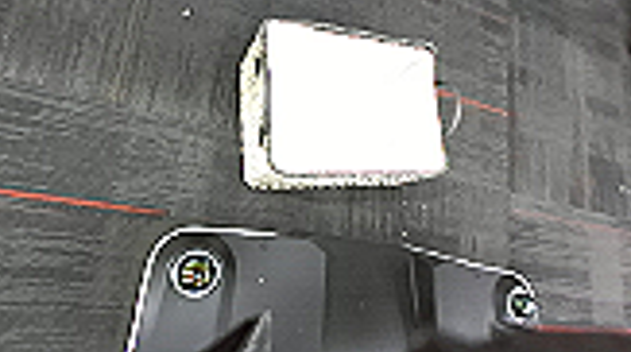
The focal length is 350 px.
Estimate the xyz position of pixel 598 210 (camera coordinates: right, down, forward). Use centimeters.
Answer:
(97.9, 12.1, 120.0)

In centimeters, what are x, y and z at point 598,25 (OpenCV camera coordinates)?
(111.9, -59.8, 138.7)

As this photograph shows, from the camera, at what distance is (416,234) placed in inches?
35.05

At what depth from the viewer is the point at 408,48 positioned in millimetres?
748

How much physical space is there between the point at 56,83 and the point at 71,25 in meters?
0.119

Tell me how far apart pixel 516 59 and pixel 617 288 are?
845 millimetres

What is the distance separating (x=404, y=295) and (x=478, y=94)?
742 millimetres

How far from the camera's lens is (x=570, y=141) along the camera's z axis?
1200 mm

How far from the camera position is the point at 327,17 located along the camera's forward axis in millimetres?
891

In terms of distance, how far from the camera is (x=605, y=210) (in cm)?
121.5

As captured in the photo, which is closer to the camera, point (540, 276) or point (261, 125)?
point (261, 125)

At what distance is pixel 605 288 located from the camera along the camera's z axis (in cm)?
114.4

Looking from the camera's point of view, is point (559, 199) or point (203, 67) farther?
point (559, 199)

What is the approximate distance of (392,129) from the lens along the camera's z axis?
69.7 cm

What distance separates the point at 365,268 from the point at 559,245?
872 mm

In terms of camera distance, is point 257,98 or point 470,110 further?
point 470,110

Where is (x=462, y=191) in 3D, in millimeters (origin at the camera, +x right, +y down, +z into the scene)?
(412, 44, 973)

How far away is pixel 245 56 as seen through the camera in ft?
2.344

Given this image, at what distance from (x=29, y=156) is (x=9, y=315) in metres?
0.262

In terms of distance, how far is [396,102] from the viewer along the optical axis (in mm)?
716

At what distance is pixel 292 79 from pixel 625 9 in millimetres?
1692
